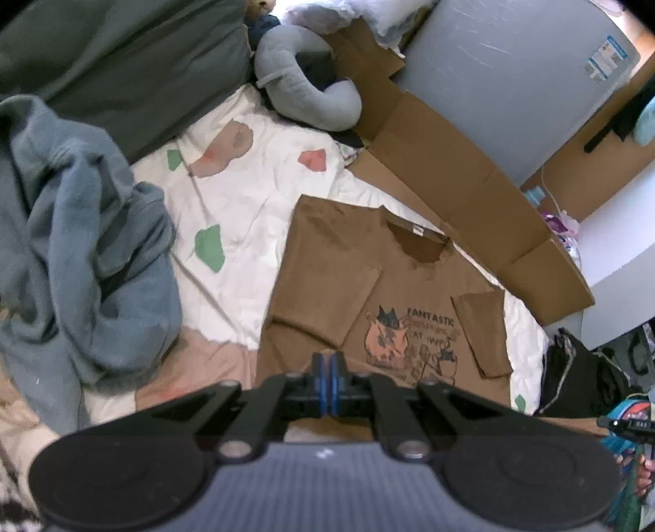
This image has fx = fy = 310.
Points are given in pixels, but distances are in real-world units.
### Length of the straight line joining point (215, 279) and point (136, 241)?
My estimate is 12.9 cm.

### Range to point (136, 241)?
The depth is 29.8 cm.

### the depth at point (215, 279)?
It's 40.0 cm away.

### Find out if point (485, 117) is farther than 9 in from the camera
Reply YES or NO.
YES

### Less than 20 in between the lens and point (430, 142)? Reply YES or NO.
NO

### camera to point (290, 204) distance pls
It's about 50.7 cm away.

